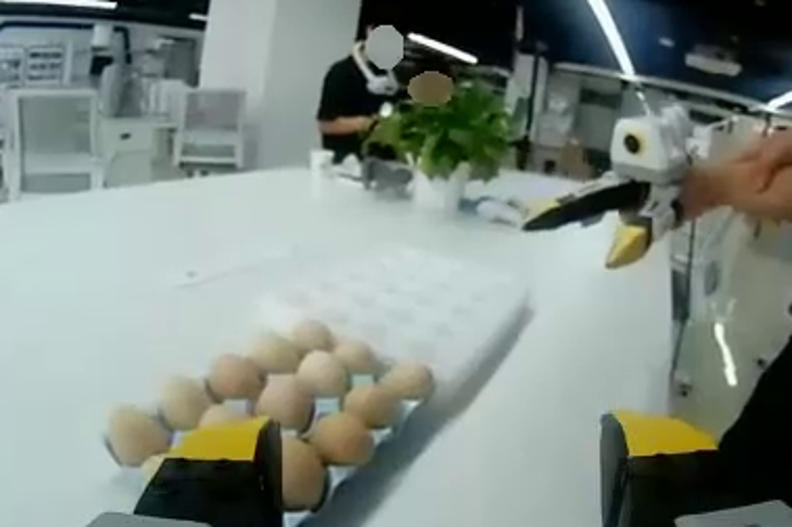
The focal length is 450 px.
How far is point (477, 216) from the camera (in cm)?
110.9
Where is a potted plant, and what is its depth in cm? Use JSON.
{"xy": [456, 141], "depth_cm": 102.7}
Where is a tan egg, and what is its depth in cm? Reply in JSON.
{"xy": [136, 436], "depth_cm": 20.6}
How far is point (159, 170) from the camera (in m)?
2.39
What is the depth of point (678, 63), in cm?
473.1
